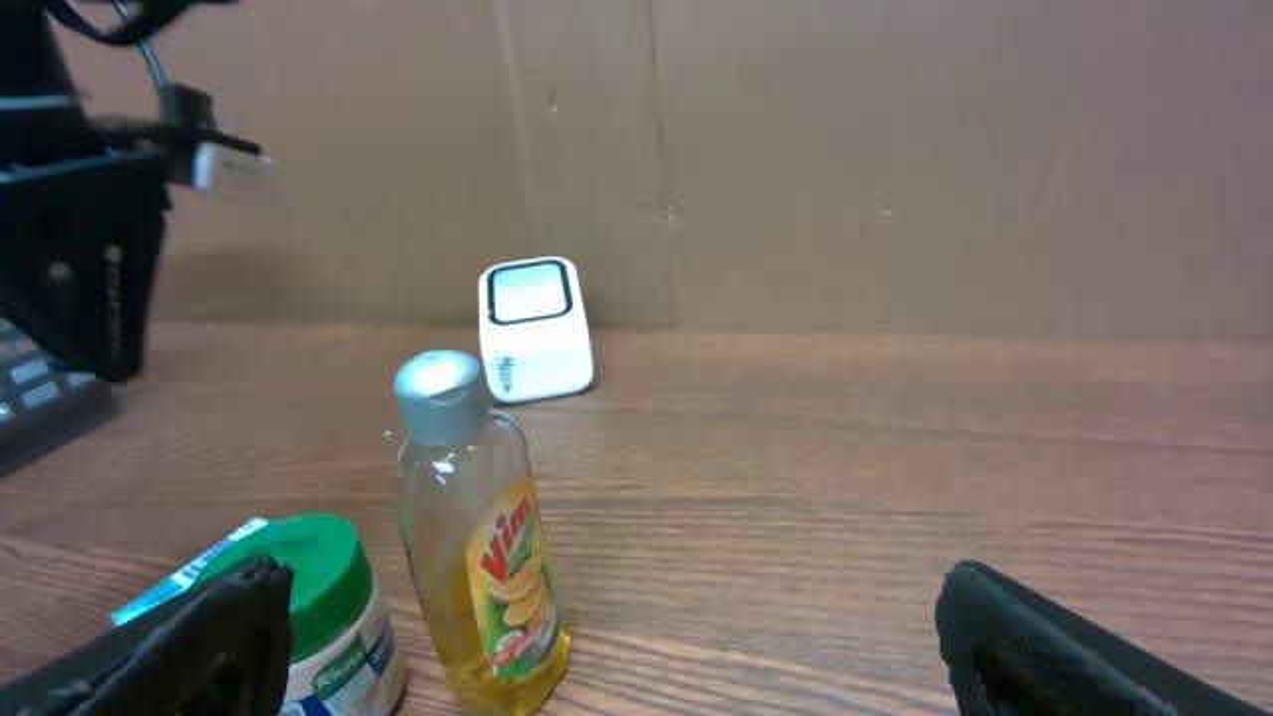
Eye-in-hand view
Prompt: Not the length, the width: how wide is the scanner at <534, 329>?
Response: 3.6 inches

Prompt: Let me know the depth of the jar at <319, 617>.
Response: 9.8 inches

Prompt: ok so the bottle at <478, 537> and the scanner at <534, 329>, which one is further away from the camera in this shot
Response: The scanner

